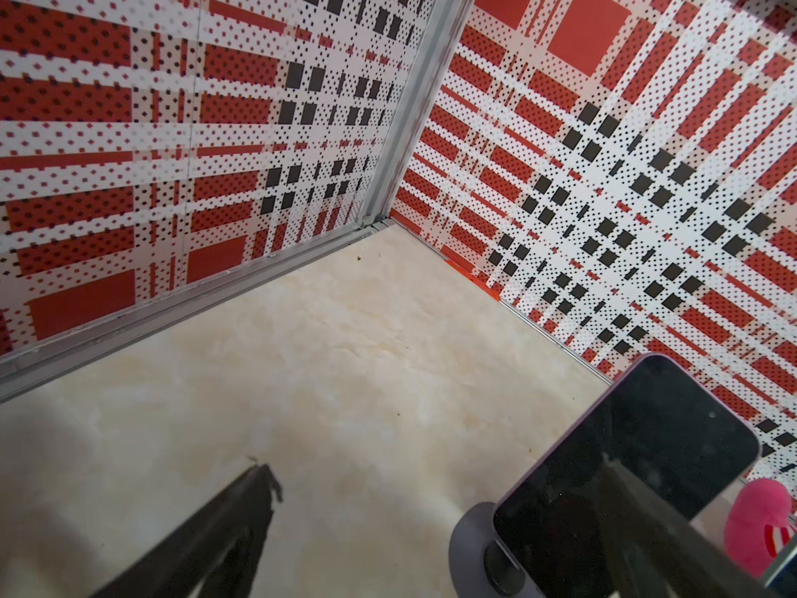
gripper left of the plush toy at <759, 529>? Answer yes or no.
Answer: Yes.
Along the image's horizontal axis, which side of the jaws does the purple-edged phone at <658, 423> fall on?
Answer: Right.
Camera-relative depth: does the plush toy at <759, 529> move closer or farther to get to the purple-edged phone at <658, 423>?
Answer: Closer.
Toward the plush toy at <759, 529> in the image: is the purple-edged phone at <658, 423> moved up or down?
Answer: Down.
